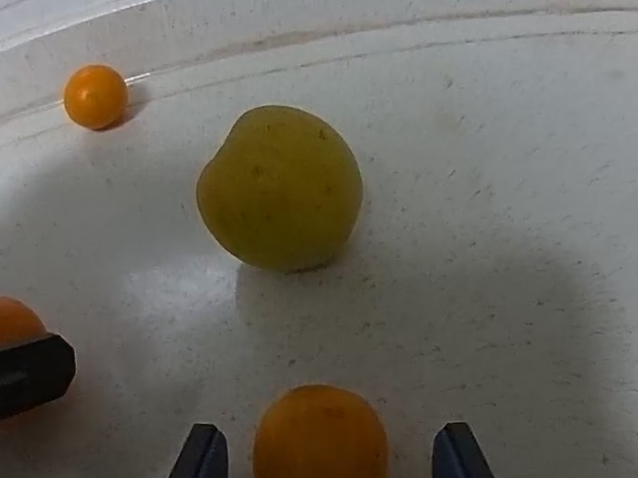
Q: Looking at this photo, what's the depth of the yellow fruit near (282, 187)? Answer in inches. No need to be exact. Leave out the unit.
A: 6
Q: Can the hand, opened 3.7 inches, get around the yellow fruit near (282, 187)? (yes/no)
A: yes
